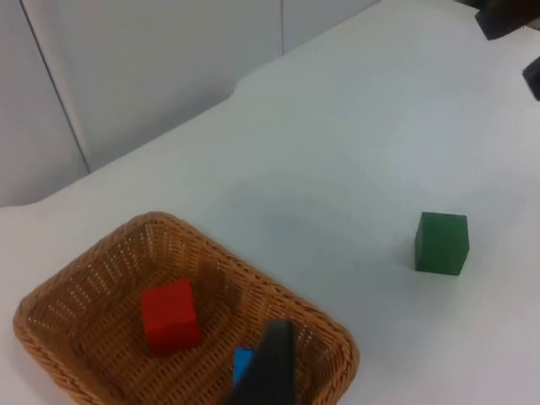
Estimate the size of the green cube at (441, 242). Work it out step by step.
True size ≈ 6.7 cm
Edges: (439, 273), (444, 213)
Size in the image = √((444 − 439)² + (273 − 213)²) = 60 px
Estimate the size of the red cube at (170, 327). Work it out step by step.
True size ≈ 6.5 cm
Edges: (162, 286), (176, 350)
Size in the image = √((176 − 162)² + (350 − 286)²) = 66 px
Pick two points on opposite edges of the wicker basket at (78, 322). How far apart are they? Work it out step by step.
True size ≈ 28.3 cm
Edges: (18, 308), (316, 308)
Size in the image = 316 − 18 = 298 px
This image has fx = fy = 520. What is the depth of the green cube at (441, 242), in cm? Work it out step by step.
Depth = focal length × true size ÷ size in the image = 520 × 6.7 ÷ 60 = 58.1 cm
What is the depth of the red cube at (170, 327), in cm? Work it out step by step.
Depth = focal length × true size ÷ size in the image = 520 × 6.5 ÷ 66 = 51.2 cm
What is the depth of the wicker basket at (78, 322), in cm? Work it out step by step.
Depth = focal length × true size ÷ size in the image = 520 × 28.3 ÷ 298 = 49.4 cm
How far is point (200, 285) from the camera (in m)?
0.571
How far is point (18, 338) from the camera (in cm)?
47.4
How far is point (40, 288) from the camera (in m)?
0.511
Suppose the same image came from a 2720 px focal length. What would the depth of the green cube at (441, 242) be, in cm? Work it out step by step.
Depth = focal length × true size ÷ size in the image = 2720 × 6.7 ÷ 60 = 303.7 cm
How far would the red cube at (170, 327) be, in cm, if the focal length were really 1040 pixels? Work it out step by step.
Depth = focal length × true size ÷ size in the image = 1040 × 6.5 ÷ 66 = 102.4 cm
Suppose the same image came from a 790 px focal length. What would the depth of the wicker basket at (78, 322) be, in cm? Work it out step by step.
Depth = focal length × true size ÷ size in the image = 790 × 28.3 ÷ 298 = 75.0 cm
